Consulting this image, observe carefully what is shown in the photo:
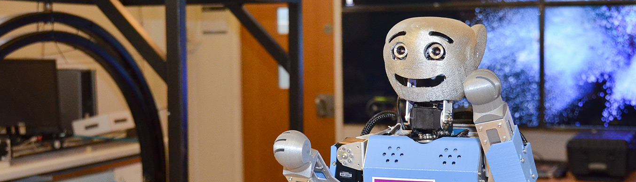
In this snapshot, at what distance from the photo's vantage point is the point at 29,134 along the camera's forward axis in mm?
2454

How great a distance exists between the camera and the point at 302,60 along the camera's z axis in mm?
2039

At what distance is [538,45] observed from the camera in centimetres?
274

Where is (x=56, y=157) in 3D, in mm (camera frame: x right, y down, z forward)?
(-1059, 268, 2306)

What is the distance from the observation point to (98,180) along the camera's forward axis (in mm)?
2364

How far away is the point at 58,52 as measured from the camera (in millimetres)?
2949

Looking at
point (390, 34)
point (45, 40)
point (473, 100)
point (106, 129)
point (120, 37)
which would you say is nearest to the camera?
point (473, 100)

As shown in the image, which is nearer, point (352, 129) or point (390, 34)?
point (390, 34)

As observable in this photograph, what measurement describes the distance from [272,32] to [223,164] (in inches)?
36.2

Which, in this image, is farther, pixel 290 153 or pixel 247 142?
pixel 247 142

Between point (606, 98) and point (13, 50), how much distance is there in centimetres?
246

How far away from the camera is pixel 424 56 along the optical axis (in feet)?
3.92

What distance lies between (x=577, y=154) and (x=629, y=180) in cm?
26

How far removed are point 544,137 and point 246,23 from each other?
5.64ft

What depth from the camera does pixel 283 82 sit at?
3.43m

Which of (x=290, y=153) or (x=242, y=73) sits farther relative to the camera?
(x=242, y=73)

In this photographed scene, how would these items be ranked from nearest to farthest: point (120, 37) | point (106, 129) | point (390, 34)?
point (390, 34) → point (106, 129) → point (120, 37)

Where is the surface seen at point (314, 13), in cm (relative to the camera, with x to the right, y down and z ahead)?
(-2, -44, 327)

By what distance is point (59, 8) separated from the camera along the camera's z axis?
2963 millimetres

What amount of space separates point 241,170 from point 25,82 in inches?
62.9

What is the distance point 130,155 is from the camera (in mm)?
2615

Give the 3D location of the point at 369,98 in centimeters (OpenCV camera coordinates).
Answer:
(28, 4, 313)

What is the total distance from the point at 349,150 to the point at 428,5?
1738mm
